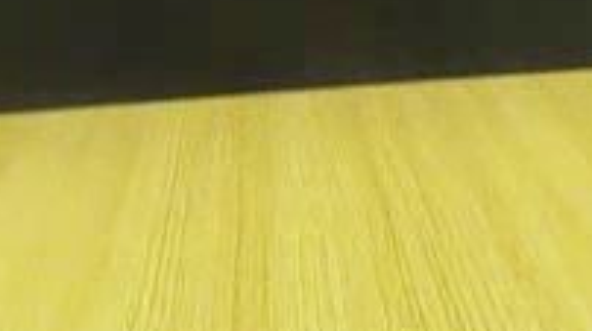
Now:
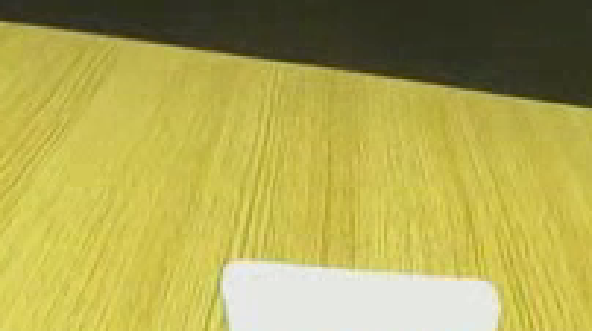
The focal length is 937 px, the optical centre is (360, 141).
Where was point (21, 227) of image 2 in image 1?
out of view
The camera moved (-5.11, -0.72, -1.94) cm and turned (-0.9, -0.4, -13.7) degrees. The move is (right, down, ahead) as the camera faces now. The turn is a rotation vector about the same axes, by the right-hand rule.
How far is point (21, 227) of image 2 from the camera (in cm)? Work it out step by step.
Match in image 1: out of view, so can't triangulate
Estimated depth ≈ 42.6 cm
